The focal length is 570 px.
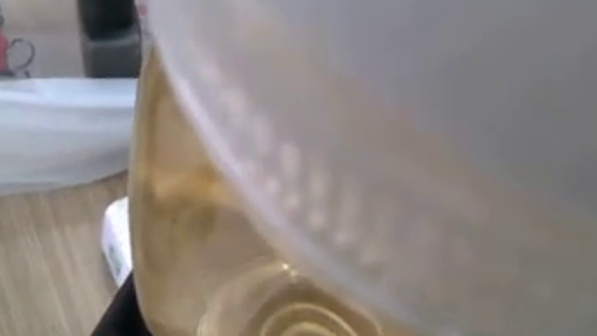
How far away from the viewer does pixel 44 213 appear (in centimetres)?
39.4

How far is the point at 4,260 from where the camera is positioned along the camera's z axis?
14.55 inches

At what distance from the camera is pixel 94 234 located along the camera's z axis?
39.5cm

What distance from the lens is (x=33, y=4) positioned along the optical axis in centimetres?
44.7

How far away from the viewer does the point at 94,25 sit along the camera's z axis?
0.36 m

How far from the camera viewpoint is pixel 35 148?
36.6 cm

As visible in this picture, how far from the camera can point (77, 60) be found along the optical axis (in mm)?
472

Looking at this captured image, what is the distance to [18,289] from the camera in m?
0.36

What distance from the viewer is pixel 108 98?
36.6 centimetres
